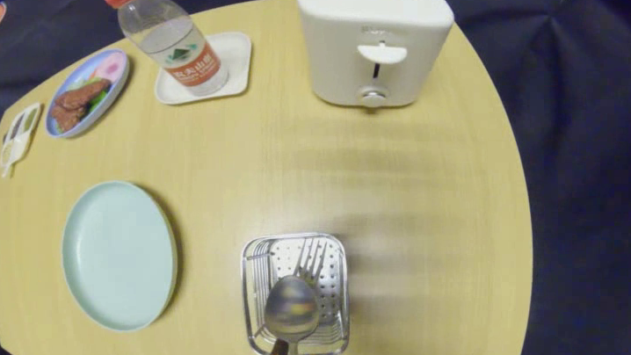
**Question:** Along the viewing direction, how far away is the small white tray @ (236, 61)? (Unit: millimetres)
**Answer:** 366

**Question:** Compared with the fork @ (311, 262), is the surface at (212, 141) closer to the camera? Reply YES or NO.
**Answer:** NO

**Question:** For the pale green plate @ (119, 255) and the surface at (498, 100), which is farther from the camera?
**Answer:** surface at (498, 100)

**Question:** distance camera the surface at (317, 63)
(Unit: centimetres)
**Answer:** 25.8

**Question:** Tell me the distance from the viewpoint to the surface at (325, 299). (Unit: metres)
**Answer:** 0.273

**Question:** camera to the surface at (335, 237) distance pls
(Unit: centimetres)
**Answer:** 29.2

